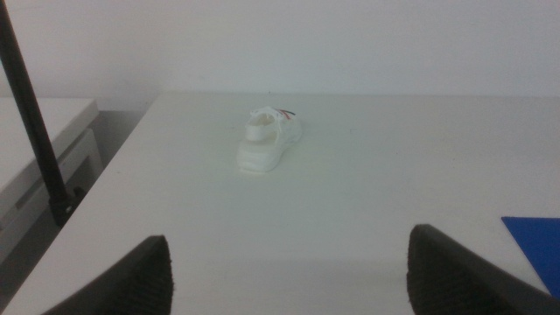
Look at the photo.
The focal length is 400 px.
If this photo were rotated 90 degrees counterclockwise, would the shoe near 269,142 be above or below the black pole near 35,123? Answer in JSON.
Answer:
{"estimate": "above"}
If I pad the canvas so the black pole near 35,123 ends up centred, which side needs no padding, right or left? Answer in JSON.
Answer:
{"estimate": "right"}
